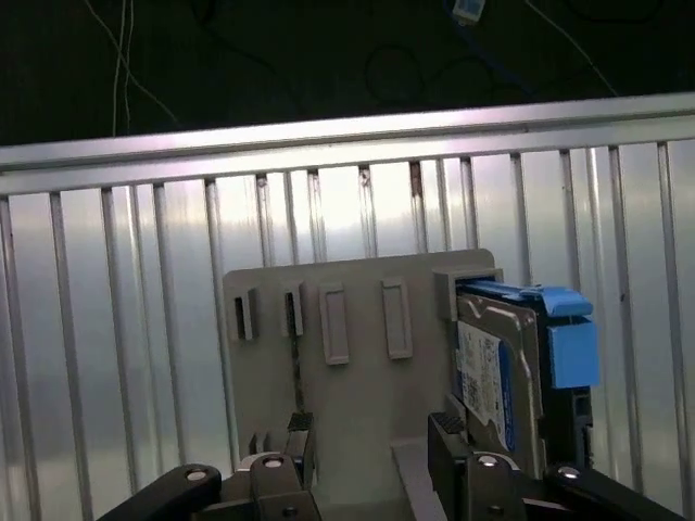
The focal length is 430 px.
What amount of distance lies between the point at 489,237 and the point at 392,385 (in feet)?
0.453

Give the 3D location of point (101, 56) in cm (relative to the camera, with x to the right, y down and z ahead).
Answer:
(-65.5, -56.1, 114.8)

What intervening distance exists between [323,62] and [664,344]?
3.496 ft

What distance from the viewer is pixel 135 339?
1.093 ft

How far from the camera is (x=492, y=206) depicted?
338 mm

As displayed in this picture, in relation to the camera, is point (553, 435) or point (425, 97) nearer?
point (553, 435)

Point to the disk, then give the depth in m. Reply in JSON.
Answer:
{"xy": [494, 370], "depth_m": 0.234}

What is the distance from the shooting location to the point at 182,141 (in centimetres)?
33.1

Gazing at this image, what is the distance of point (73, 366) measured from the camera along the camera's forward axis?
1.093 ft

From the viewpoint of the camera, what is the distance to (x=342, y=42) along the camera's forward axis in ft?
3.789

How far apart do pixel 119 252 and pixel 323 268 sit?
0.519 ft

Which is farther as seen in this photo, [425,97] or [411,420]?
[425,97]

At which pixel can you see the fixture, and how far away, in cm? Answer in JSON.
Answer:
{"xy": [358, 315], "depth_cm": 32.7}

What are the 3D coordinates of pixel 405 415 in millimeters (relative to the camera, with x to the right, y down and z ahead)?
(46, 115, 329)

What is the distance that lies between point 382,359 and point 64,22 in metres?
1.344

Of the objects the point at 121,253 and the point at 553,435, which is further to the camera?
the point at 121,253

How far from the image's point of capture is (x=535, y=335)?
0.600 ft

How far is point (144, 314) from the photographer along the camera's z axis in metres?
0.334

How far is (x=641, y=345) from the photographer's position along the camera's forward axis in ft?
1.120
